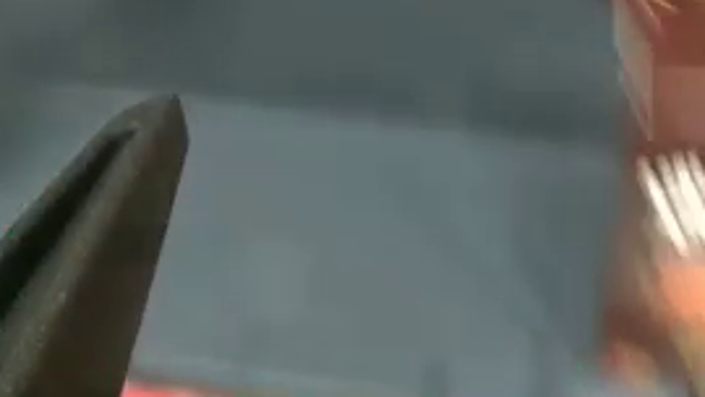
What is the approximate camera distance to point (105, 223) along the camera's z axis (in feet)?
0.327

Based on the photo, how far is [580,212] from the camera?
34.5cm

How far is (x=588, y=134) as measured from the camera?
368 millimetres

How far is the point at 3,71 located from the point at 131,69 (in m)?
0.066

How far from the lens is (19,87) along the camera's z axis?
43.7cm

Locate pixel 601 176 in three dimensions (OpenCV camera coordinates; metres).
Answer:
(0.106, -0.009, 0.354)

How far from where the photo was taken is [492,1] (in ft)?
1.391

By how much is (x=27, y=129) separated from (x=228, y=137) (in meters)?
0.098

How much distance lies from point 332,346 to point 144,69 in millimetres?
185

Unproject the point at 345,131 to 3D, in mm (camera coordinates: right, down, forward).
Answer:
(-2, -31, 390)

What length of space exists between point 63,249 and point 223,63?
33.9 cm

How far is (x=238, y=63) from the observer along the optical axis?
0.424 meters

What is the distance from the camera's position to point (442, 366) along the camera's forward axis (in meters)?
0.314

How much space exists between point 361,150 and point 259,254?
6.6 centimetres

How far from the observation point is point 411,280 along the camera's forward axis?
13.29 inches

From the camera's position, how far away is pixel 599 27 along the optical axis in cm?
40.3

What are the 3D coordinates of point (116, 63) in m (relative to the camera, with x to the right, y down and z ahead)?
(-0.115, -0.067, 0.436)

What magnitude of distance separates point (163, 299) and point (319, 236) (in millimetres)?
66
